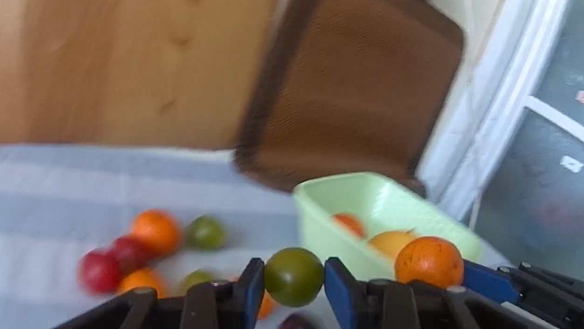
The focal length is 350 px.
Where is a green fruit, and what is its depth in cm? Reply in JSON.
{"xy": [295, 274], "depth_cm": 14.0}
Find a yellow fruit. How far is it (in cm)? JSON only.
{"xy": [388, 242], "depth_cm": 28.0}
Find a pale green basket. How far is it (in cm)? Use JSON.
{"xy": [383, 204], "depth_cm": 42.6}
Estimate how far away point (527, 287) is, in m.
0.167
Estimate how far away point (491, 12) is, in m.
0.561
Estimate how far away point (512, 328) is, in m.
0.072
